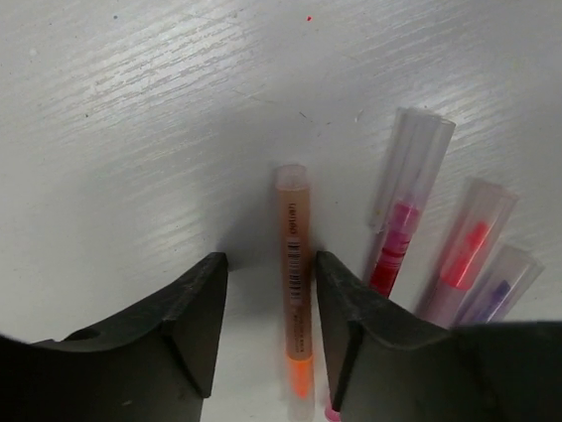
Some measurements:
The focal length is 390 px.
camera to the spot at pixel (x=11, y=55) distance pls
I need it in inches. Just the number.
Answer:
4.7
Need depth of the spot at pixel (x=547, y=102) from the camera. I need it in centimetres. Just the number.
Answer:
12.2
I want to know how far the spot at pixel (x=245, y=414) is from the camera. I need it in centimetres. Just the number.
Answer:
18.6
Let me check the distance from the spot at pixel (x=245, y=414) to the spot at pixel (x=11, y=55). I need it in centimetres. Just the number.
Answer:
17.4
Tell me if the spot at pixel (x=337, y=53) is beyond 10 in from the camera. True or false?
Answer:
false
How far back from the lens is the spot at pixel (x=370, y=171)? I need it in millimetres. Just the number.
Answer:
133
